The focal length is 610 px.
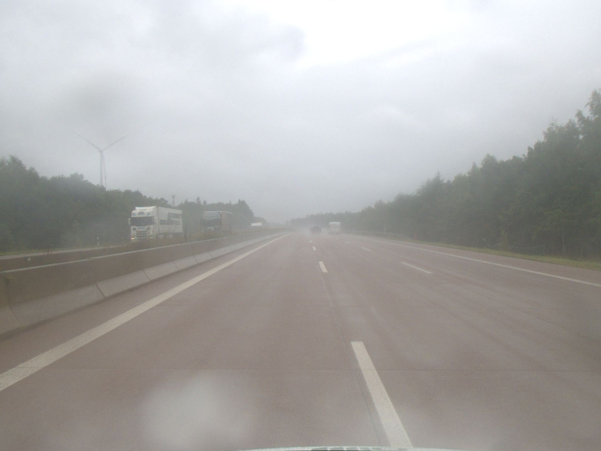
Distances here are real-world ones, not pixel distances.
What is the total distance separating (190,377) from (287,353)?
1464 millimetres

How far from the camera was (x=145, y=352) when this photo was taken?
7.27 metres

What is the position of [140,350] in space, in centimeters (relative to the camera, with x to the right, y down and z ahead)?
(-191, 142, 735)

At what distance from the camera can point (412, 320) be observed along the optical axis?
9667mm

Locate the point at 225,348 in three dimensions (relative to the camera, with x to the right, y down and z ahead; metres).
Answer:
(-0.92, 1.45, 7.53)

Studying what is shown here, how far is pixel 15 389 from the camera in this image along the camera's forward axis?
5721 mm

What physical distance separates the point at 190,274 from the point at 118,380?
484 inches

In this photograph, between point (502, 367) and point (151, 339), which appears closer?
point (502, 367)

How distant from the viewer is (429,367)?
6556 mm

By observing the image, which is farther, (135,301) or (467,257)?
(467,257)

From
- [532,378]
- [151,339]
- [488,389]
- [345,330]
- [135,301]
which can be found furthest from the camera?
[135,301]

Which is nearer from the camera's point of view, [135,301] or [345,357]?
[345,357]

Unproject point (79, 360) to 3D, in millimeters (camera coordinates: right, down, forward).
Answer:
(-2472, 1445, 6915)

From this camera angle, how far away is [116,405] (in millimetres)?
5366

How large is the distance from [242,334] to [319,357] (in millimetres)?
1825

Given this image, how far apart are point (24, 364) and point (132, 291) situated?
7050mm

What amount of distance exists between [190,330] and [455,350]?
12.4ft

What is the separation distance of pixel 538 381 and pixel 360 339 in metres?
2.70

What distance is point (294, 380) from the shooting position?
235 inches

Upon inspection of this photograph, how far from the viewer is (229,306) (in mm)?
11449

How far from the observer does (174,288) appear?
47.0 ft

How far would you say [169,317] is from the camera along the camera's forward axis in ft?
32.4

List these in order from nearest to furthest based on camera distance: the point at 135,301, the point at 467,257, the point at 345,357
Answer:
1. the point at 345,357
2. the point at 135,301
3. the point at 467,257
